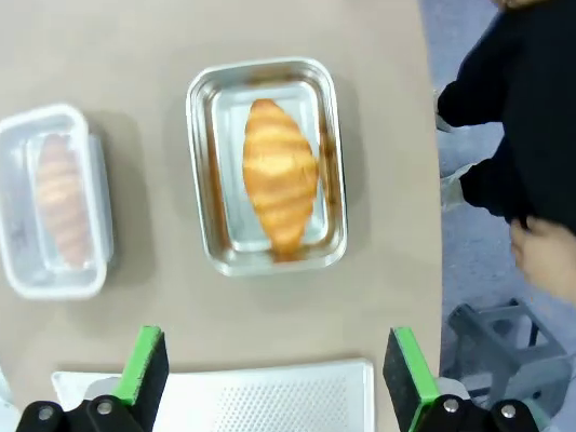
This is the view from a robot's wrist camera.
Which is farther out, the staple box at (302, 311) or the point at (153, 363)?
staple box not visible
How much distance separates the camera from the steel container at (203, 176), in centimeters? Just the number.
34
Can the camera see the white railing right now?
no
